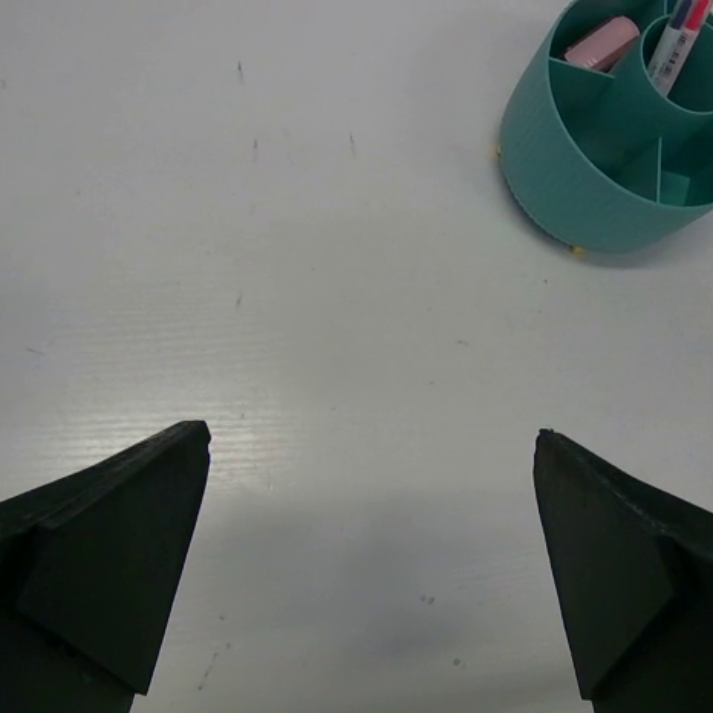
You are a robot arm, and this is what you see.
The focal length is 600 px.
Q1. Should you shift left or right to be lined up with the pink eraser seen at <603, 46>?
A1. right

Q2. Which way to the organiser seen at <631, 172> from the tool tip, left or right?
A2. right

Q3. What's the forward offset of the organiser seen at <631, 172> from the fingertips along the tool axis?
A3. 24.6 centimetres

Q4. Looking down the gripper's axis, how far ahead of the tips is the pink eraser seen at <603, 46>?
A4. 31.3 centimetres

